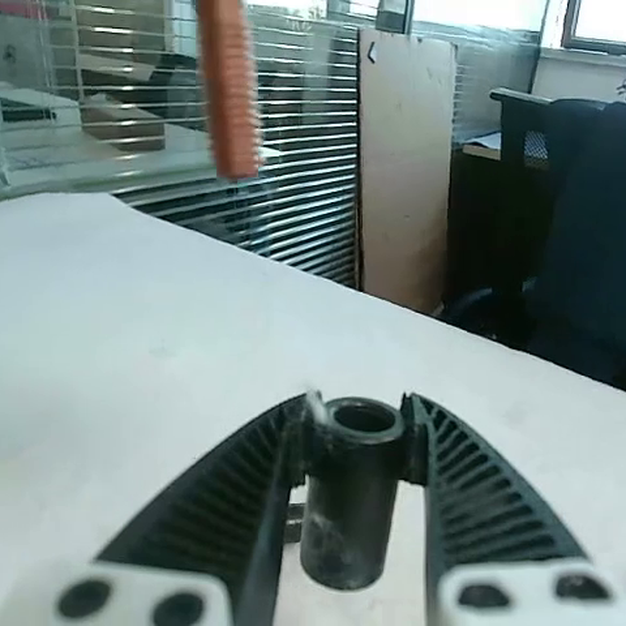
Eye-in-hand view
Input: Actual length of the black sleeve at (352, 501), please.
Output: Roughly 41 millimetres.
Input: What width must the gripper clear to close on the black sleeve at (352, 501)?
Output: Around 19 millimetres across.
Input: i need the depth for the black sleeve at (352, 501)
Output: I'd say 121 millimetres.
